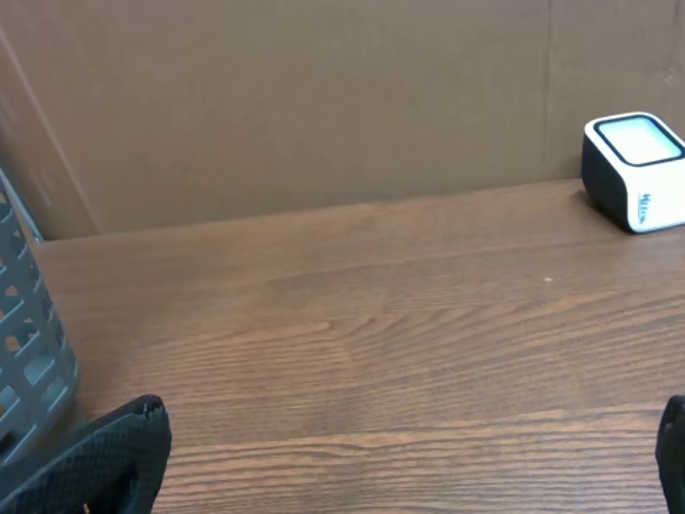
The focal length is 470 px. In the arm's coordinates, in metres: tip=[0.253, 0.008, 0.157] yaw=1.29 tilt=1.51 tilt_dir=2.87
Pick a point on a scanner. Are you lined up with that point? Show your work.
Scanner: pixel (644, 173)
Spot straight below the gripper: below the picture
Gap right in the picture ≈ 0.225 m
Gap up in the picture ≈ 0.369 m
Picture right, in the arm's axes = (cos(yaw), sin(yaw)) = (cos(1.29), sin(1.29)) = (0.277, 0.961)
Picture up, in the arm's axes = (-sin(yaw), cos(yaw)) = (-0.961, 0.277)
Move = gap right × picture right + gap up × picture up = 0.225 × (0.277, 0.961) + 0.369 × (-0.961, 0.277) = (-0.292, 0.318) m
Target = tip + move = (0.253, 0.008) + (-0.292, 0.318) = (-0.039, 0.326) m
Length of the move = √((-0.292)² + 0.318²) = 0.432 m
Lined up (within 0.02 m)? 0.432 ≥ 0.02, so no
